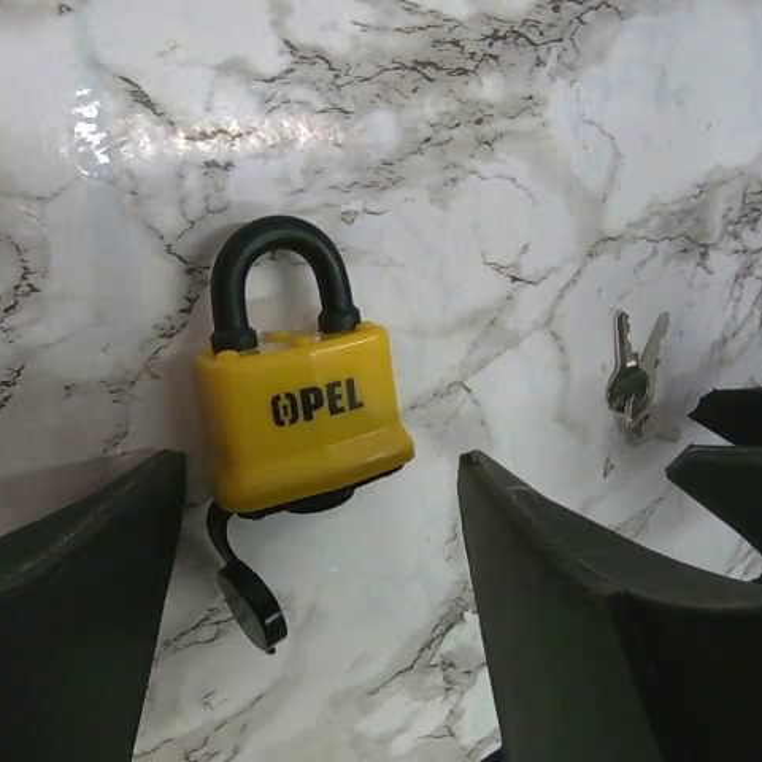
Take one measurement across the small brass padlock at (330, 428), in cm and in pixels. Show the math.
True size ~ 4.5 cm
Opposite edges: (210, 437), (401, 424)
Size in the image = sqrt((401 - 210)**2 + (437 - 424)**2) = 191 px
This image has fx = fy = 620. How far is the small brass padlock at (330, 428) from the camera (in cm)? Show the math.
Depth = focal length * true size / size in the image = 620 * 4.5 / 191 = 14.6 cm
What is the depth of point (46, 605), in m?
0.085
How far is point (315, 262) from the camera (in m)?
0.146
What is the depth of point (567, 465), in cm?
23.5
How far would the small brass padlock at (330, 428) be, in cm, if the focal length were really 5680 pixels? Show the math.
Depth = focal length * true size / size in the image = 5680 * 4.5 / 191 = 133.8 cm
